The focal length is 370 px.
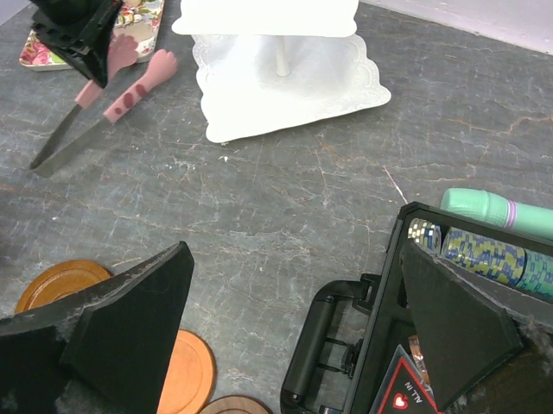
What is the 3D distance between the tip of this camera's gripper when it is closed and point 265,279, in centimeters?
26.5

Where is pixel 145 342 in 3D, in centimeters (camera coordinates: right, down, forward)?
(-3.6, 3.8, 10.7)

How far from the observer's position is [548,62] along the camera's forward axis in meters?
0.510

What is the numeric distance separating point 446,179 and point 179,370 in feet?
1.193

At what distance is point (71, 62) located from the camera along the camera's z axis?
475 mm

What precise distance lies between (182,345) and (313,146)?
0.280 metres

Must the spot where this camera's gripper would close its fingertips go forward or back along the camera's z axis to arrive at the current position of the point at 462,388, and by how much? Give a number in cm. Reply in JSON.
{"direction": "back", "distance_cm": 5.8}

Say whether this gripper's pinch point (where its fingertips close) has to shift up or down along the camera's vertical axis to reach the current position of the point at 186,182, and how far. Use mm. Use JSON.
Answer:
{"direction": "up", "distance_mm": 48}

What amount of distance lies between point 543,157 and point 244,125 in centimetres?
37.9

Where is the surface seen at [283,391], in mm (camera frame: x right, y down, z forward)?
(7, 167, 337)

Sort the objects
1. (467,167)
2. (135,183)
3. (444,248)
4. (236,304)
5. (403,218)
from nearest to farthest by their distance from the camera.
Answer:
(444,248) → (403,218) → (236,304) → (467,167) → (135,183)

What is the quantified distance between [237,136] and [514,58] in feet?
1.374

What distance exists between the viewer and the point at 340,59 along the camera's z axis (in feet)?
1.740

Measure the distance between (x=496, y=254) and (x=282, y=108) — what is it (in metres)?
0.320

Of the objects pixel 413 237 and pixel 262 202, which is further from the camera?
pixel 262 202

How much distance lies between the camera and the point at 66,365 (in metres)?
0.072

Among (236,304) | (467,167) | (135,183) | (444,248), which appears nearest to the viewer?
(444,248)

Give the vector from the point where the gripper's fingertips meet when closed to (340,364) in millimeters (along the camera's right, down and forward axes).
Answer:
(54, 134, 205)

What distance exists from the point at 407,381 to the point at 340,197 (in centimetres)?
21.4

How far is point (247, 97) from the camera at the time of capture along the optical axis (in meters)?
0.528

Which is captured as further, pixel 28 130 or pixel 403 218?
pixel 28 130

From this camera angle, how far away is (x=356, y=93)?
497 mm

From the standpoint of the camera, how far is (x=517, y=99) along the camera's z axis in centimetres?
48.4

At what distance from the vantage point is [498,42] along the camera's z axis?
0.538 m

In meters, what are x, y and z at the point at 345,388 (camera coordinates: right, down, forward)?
(0.065, 0.172, 0.347)

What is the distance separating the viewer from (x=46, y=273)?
426 mm

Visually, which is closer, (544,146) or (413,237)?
(413,237)
